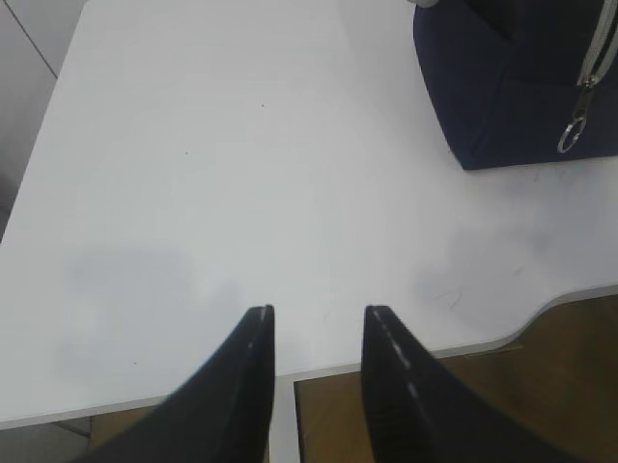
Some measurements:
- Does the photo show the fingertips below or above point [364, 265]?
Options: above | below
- below
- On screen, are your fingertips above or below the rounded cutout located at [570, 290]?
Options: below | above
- below
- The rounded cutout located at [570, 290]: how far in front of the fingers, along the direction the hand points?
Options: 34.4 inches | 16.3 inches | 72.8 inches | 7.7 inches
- 7.7 inches
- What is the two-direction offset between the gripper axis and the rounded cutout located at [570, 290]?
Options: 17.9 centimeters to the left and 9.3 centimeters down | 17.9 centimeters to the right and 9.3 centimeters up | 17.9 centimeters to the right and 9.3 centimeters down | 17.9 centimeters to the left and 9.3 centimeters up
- 17.9 centimeters to the right and 9.3 centimeters down
